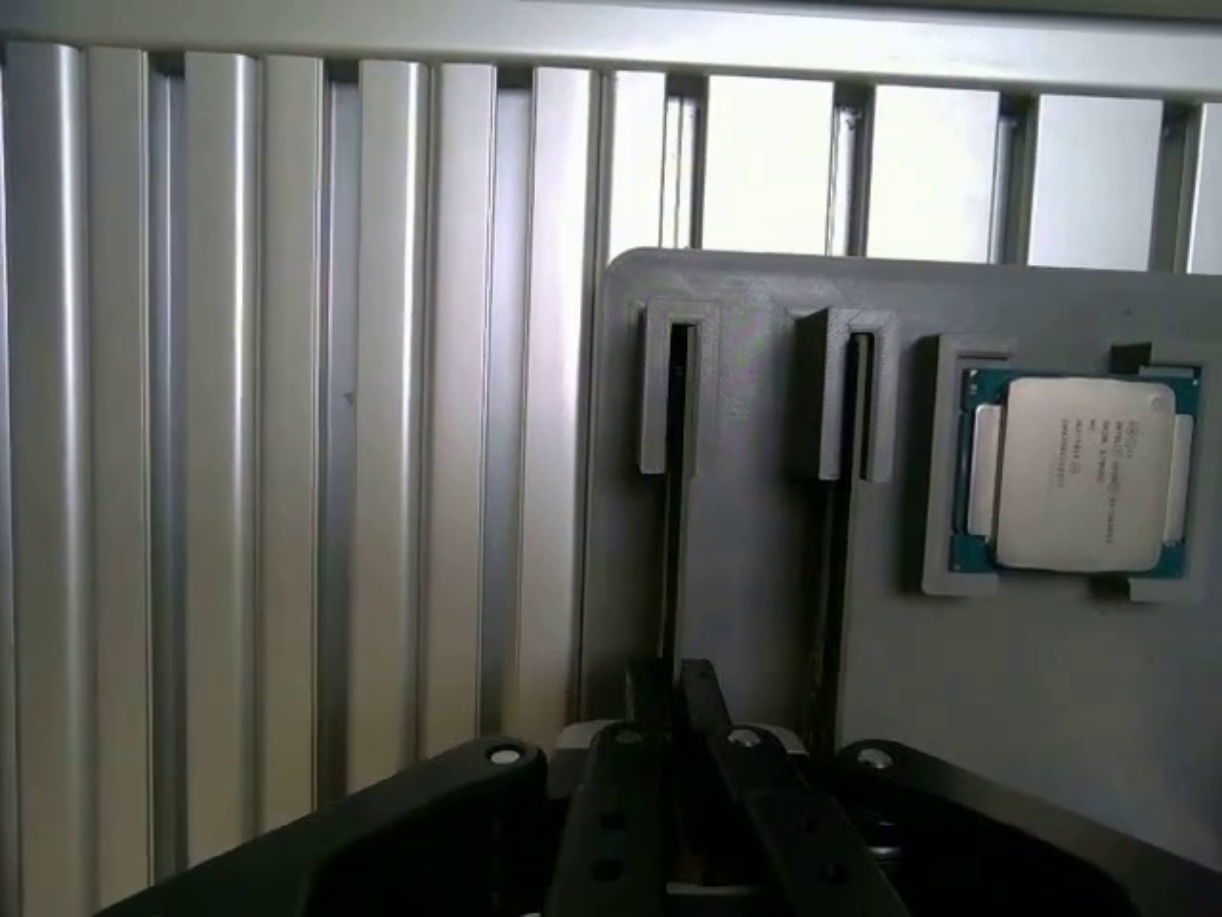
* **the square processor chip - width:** 5.0 centimeters.
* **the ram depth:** 16.9 centimeters.
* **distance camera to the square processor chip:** 16.2 centimeters.
